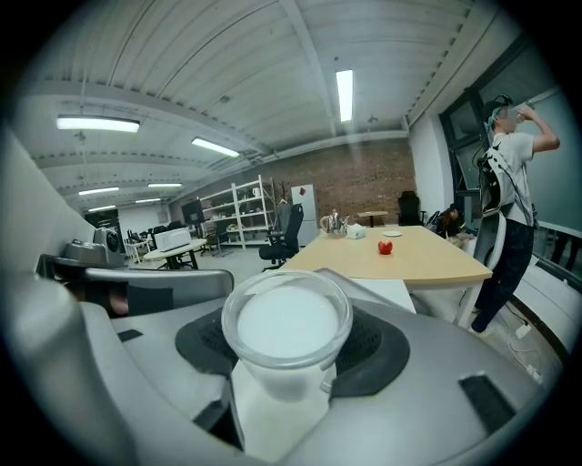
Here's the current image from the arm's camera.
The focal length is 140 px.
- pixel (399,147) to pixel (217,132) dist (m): 3.98
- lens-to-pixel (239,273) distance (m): 2.42
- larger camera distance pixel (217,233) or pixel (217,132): pixel (217,233)
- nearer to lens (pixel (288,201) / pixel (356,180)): pixel (356,180)
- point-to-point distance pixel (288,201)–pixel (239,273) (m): 2.27
